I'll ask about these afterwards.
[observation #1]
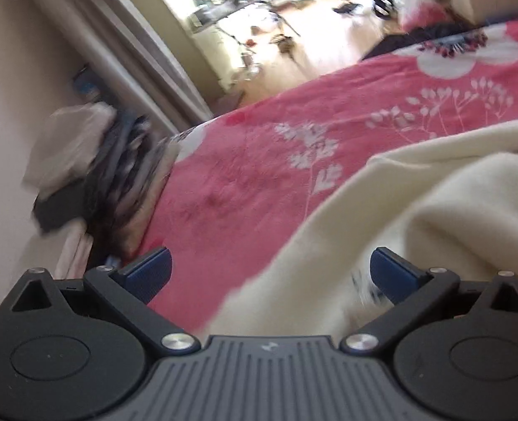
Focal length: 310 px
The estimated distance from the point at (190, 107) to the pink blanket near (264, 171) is 1353 mm.
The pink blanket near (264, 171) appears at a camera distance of 431 mm.
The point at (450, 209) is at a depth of 157 mm.
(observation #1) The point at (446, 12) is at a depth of 1104 mm.
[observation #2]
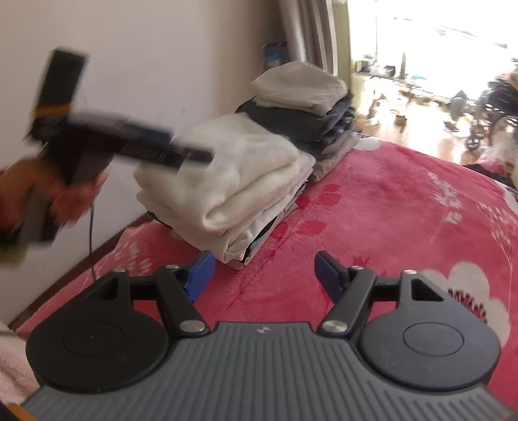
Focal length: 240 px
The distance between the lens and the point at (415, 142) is 1685 mm.
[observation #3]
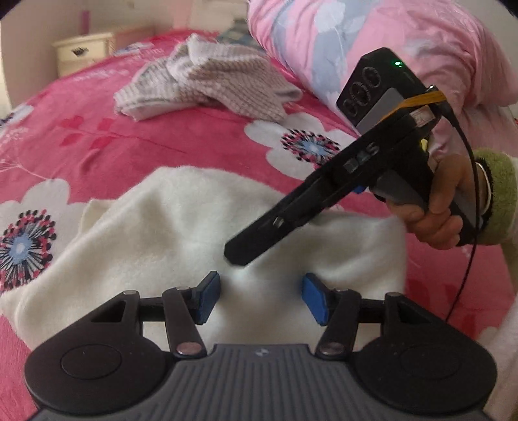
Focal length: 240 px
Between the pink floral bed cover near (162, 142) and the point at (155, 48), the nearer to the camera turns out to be the pink floral bed cover near (162, 142).
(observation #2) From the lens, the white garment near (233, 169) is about 347 mm away.
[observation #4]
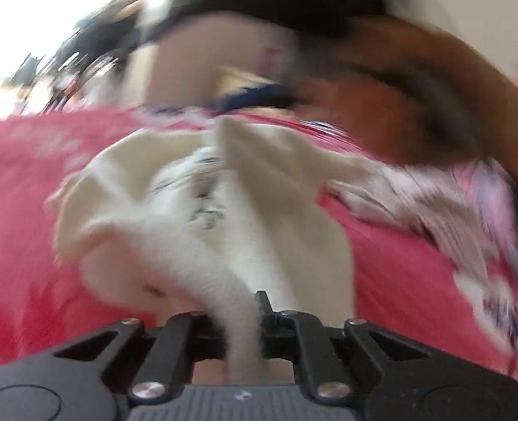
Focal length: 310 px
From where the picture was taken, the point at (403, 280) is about 400 mm away.
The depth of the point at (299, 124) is 976 mm.
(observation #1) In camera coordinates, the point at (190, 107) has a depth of 1623 mm.
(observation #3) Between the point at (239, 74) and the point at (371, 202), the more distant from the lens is the point at (239, 74).
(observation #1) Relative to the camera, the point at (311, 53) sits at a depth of 1841 mm.
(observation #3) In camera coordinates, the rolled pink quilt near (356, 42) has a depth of 360 mm.
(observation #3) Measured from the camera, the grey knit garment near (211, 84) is 407 mm away.
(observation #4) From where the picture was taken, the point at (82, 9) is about 2186 mm away.
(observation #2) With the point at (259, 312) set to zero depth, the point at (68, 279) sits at 619 mm.
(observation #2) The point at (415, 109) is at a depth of 2164 mm.
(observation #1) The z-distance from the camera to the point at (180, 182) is 528 mm.
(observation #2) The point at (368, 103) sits 2029 mm from the camera.
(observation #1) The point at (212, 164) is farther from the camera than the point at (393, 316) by 440 mm.
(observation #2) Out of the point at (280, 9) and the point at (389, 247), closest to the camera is the point at (389, 247).
